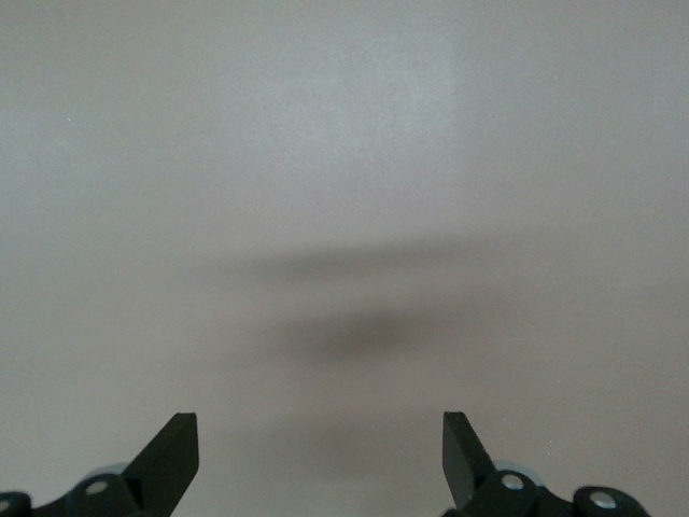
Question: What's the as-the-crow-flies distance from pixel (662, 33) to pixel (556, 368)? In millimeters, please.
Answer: I get 337 millimeters.

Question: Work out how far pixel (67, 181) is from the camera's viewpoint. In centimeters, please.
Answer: It's 43 centimeters away.

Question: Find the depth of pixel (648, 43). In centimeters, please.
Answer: Roughly 38 centimeters.

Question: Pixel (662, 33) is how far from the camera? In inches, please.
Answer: That's 15 inches.

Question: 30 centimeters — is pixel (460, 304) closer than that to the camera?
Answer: no

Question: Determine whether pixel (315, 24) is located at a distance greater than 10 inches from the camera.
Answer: yes

